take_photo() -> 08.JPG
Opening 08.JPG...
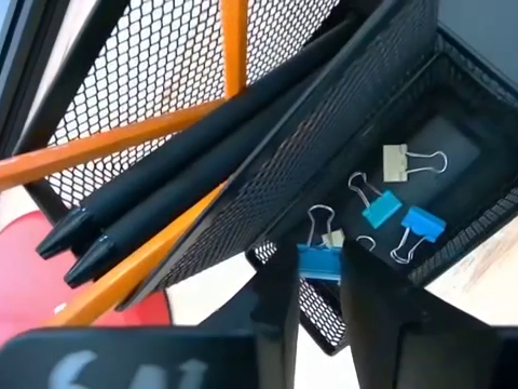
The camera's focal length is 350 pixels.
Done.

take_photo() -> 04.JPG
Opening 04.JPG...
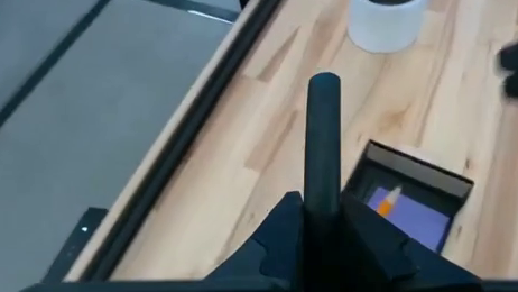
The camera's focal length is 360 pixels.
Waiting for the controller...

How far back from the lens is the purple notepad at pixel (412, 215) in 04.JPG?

35 centimetres

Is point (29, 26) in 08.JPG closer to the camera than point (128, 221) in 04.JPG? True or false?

true

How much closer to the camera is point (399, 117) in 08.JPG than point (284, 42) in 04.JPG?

36 centimetres

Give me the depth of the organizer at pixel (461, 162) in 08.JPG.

13 centimetres

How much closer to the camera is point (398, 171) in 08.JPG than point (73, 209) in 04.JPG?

127 centimetres

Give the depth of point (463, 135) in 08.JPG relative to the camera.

13 centimetres

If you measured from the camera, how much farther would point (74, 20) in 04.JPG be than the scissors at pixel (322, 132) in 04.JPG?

183 centimetres

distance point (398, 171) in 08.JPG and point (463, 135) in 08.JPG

3 centimetres

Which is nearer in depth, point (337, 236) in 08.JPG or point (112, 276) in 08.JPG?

point (112, 276) in 08.JPG

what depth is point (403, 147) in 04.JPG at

40 centimetres

